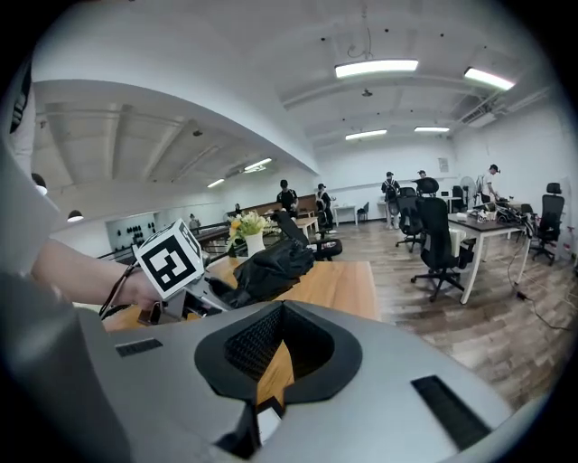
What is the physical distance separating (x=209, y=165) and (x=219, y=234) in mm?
5151

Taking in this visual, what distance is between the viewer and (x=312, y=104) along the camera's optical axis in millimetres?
2563

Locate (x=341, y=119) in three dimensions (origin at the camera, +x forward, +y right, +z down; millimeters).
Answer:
(3230, 1582, -3285)

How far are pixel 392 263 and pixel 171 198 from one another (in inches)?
296.26

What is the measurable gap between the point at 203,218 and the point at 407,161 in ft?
28.893

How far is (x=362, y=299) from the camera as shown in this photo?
1.314 feet

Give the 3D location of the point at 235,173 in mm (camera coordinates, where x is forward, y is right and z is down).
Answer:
(5205, -2193, -2393)

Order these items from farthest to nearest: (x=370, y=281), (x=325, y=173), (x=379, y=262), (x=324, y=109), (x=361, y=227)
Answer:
1. (x=325, y=173)
2. (x=361, y=227)
3. (x=324, y=109)
4. (x=379, y=262)
5. (x=370, y=281)

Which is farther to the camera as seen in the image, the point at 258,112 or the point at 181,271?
the point at 258,112

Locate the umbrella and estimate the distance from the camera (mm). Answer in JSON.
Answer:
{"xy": [270, 263], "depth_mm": 208}

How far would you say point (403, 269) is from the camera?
1.641 meters

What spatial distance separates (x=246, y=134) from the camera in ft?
5.144

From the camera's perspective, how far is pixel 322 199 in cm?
404.8

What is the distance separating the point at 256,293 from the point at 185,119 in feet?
12.517

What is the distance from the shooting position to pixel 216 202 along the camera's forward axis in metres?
6.267

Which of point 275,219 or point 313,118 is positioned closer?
point 275,219

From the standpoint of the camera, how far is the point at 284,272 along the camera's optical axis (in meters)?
0.207

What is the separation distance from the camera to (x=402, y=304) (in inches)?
42.77
